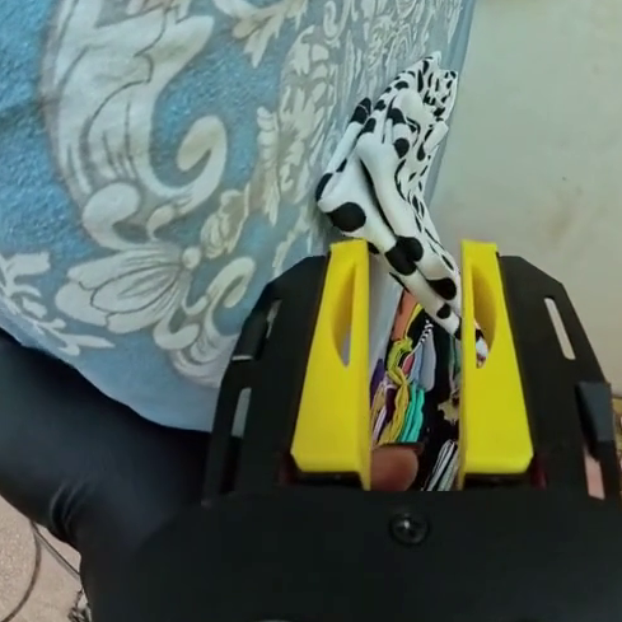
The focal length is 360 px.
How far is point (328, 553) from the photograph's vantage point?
51 millimetres

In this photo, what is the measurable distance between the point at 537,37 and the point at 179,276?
1357mm

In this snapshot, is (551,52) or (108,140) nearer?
(108,140)

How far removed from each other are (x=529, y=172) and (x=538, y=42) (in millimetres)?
564

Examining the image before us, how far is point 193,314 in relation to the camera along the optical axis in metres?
0.150

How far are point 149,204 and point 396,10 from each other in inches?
12.41

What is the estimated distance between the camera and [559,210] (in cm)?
129.9

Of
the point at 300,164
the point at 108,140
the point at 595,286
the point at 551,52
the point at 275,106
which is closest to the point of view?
the point at 108,140

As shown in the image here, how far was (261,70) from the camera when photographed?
119mm

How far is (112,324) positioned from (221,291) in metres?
0.048

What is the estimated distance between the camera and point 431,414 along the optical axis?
1740 millimetres

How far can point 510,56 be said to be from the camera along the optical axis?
2.933 feet

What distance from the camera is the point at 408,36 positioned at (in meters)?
0.327

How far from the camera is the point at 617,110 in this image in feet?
2.725

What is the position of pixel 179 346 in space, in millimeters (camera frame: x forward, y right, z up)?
(158, -59, -16)

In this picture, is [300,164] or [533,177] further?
[533,177]

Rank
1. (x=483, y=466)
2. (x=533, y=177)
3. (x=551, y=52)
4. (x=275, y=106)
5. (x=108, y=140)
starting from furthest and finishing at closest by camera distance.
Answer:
(x=533, y=177) → (x=551, y=52) → (x=275, y=106) → (x=108, y=140) → (x=483, y=466)

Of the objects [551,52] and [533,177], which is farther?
[533,177]

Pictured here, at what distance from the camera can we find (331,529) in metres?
0.053

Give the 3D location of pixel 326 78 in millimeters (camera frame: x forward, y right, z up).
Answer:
(182, 2, 134)

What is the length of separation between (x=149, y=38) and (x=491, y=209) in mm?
1690

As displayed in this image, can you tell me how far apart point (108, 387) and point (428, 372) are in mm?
1896

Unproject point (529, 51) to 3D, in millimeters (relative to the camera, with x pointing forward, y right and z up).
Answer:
(844, 705, 891)
